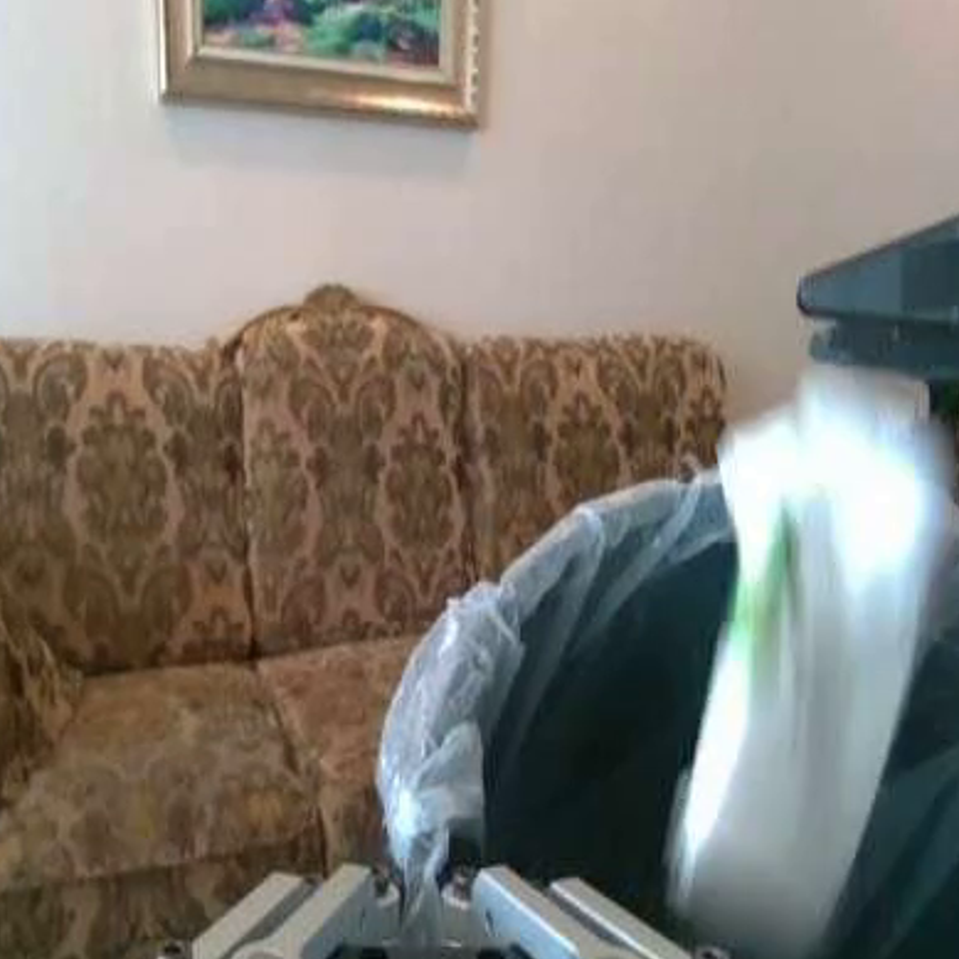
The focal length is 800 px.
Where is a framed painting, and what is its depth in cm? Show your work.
Position in the image: (393, 53)
Endpoints: (161, 59), (477, 59)
Apparent size = 477 − 161 = 316 px
Actual size ≈ 79.1 cm
Distance = focal length × actual size ÷ apparent size = 800 × 79.1 ÷ 316 = 200.3 cm
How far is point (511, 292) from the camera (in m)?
2.198
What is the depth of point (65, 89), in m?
1.805
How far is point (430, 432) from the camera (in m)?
1.862
